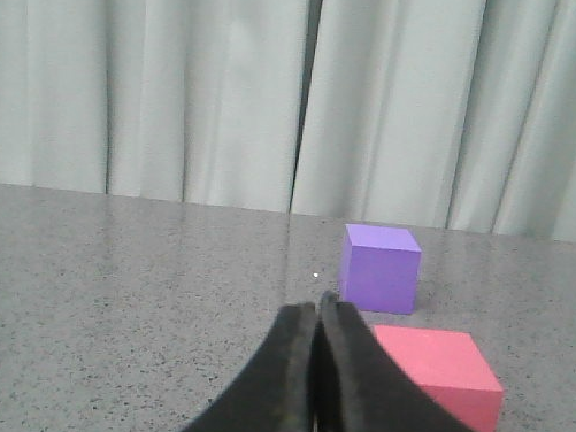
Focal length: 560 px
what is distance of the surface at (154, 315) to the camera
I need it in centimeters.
Roughly 46 centimeters.
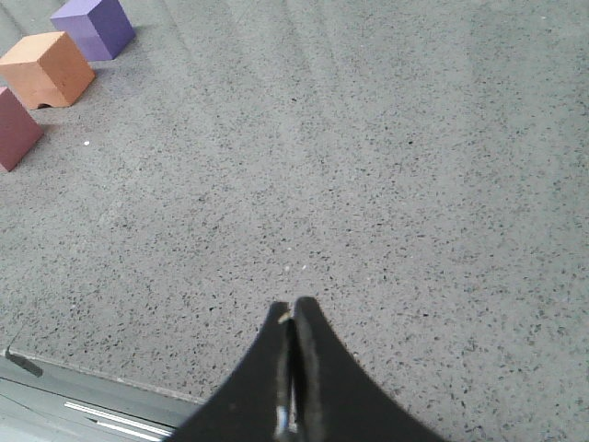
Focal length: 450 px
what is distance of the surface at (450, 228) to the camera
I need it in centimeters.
Roughly 29 centimeters.
